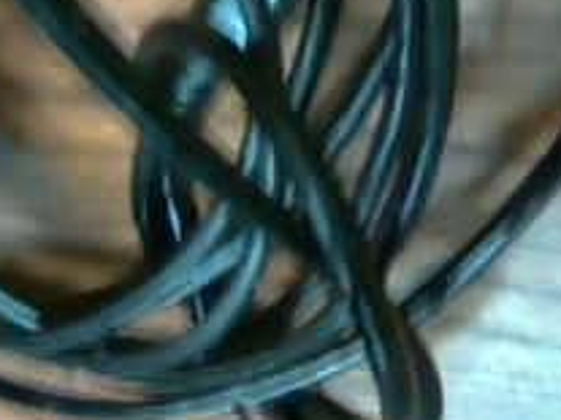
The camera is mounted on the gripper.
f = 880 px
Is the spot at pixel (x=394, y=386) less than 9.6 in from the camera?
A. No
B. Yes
B
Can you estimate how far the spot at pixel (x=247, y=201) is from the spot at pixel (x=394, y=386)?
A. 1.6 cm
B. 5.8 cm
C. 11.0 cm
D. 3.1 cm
D
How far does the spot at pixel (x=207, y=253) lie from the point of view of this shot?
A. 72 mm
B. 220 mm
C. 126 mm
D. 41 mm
C
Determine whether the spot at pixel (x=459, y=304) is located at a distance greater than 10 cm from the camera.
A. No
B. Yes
B
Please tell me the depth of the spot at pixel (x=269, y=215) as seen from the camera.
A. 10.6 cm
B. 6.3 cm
A
